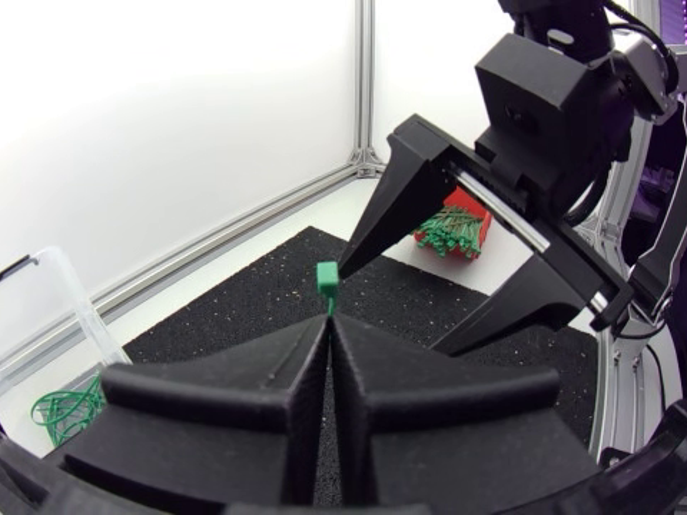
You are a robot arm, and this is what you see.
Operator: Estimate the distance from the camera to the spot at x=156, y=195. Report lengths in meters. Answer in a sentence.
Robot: Relative to the camera, the spot at x=156, y=195 sits at a depth of 0.48 metres.
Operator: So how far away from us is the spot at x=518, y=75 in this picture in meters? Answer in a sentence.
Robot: Relative to the camera, the spot at x=518, y=75 sits at a depth of 0.09 metres.
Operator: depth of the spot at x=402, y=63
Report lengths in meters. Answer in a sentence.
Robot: From the viewpoint of this photo, the spot at x=402, y=63 is 0.74 metres away.
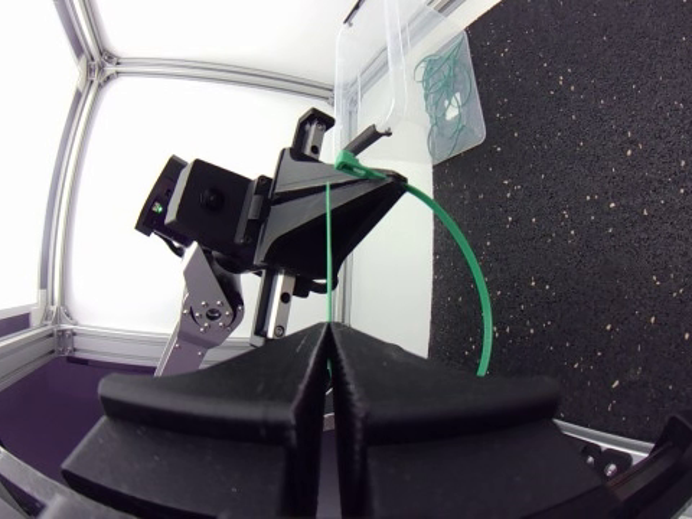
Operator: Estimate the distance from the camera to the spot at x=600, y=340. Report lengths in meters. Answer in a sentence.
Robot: Relative to the camera, the spot at x=600, y=340 sits at a depth of 0.26 metres.
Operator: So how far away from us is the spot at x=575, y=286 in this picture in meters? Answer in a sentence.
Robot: Relative to the camera, the spot at x=575, y=286 sits at a depth of 0.29 metres.
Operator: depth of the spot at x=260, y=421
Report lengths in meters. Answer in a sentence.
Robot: From the viewpoint of this photo, the spot at x=260, y=421 is 0.04 metres away.
